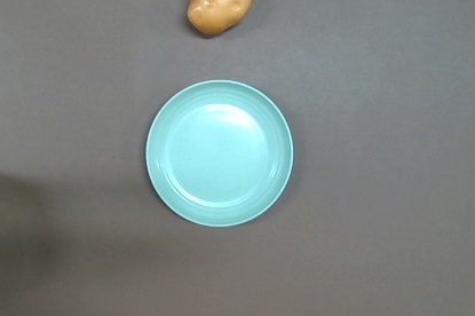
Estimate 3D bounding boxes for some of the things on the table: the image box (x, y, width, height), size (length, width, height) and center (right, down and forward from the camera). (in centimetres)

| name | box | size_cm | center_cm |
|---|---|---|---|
| light blue plate | [147, 80, 146, 147] | [19.4, 19.3, 1.8] | [-2.5, -0.5, 61.0] |

